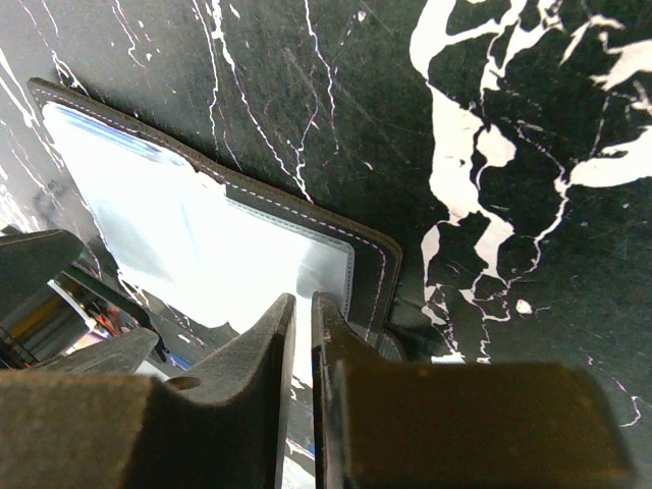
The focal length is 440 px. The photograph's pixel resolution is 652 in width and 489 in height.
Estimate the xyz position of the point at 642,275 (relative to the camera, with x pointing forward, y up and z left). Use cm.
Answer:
(8.5, -0.6, -6.2)

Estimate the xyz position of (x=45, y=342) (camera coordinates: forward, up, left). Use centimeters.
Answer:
(34.2, -7.7, 22.0)

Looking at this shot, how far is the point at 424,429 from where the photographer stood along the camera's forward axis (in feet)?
0.099

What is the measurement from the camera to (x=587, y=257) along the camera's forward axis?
0.089 meters

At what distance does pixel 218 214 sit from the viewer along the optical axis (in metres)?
0.150

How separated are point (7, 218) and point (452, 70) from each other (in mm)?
420

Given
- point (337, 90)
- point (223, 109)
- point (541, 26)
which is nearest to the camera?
point (541, 26)

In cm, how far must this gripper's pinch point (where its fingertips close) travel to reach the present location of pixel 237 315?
5.7

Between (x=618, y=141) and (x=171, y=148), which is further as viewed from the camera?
(x=171, y=148)

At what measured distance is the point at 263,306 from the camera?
0.586 feet

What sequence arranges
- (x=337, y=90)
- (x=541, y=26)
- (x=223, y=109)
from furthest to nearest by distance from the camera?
(x=223, y=109)
(x=337, y=90)
(x=541, y=26)

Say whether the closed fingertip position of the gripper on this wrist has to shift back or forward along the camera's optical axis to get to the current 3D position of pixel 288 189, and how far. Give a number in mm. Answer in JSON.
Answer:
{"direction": "back", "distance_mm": 18}

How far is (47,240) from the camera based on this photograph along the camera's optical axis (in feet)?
0.637

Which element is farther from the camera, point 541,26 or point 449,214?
point 449,214

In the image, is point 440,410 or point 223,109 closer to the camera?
point 440,410

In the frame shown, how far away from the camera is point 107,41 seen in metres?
0.134

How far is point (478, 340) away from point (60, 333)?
0.343 m

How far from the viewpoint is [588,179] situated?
8.0 cm

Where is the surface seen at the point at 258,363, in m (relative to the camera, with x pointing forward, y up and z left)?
(0.084, -0.023, 0.013)

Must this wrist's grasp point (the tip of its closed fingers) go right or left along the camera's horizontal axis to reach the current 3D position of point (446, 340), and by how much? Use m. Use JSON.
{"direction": "right", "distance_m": 0.045}

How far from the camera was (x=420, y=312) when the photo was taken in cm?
13.2

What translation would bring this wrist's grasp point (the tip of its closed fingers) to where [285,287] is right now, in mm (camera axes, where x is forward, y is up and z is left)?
(10, 4, 6)

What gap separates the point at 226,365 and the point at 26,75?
0.559 ft

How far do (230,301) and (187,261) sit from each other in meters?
0.025

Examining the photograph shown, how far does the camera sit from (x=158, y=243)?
7.42 inches

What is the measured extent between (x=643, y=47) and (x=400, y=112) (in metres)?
0.042
